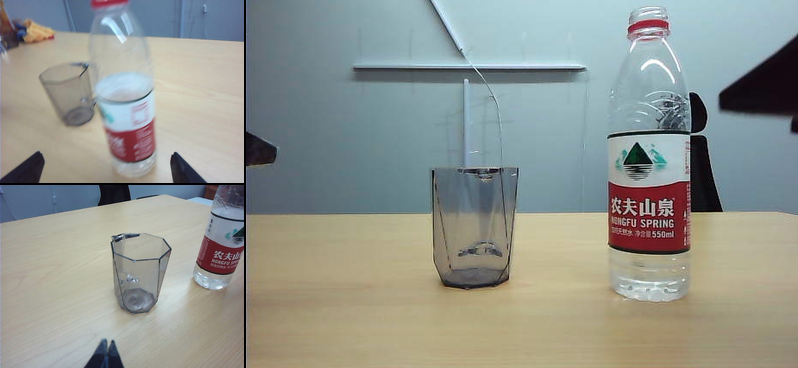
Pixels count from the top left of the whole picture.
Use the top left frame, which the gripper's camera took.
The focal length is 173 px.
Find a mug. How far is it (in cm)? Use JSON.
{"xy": [70, 93], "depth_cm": 28.3}
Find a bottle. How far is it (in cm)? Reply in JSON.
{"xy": [123, 95], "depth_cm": 16.3}
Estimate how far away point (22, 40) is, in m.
0.919
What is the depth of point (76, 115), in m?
0.313
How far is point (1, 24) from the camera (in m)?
0.844
